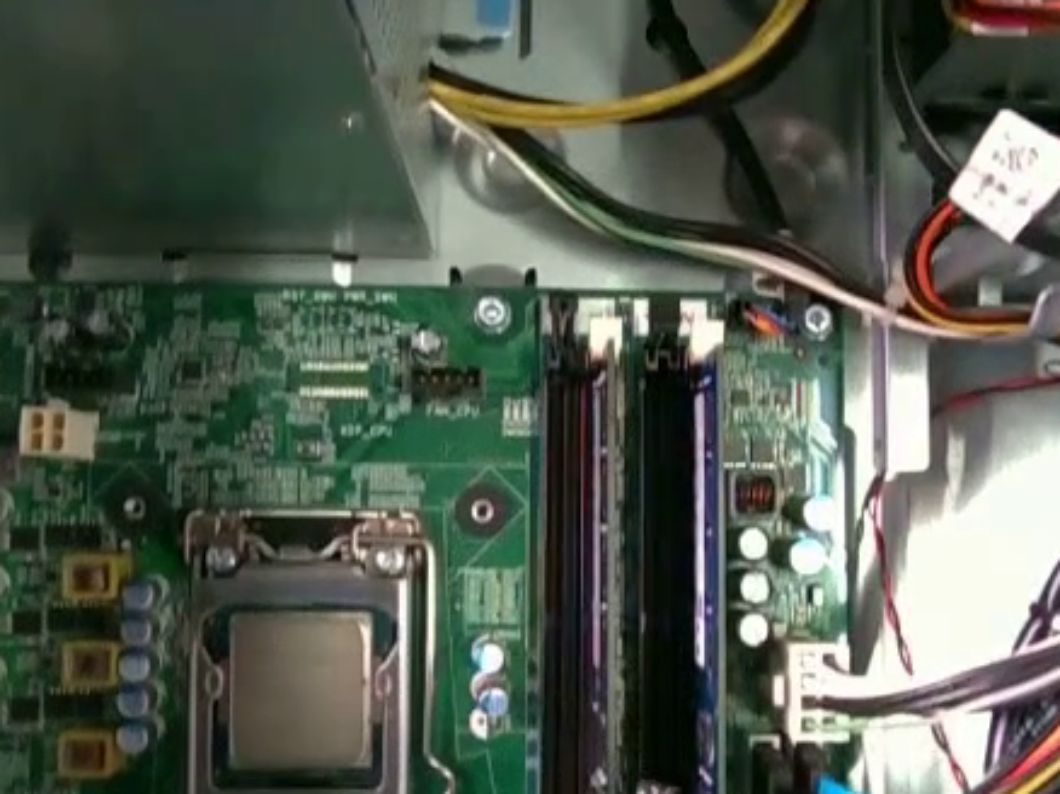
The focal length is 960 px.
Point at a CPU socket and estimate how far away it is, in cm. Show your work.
Position in the image: (303, 688)
Opposite edges: (189, 681), (417, 681)
Size in pixels = 417 - 189 = 228 px
Actual size: about 4.7 cm
Distance = focal length * actual size / size in pixels = 960 * 4.7 / 228 = 19.8 cm
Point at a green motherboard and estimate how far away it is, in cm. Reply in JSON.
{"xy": [10, 386], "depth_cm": 20.8}
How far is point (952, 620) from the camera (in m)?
0.23
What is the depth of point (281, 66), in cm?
13.0
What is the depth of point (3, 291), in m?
0.21
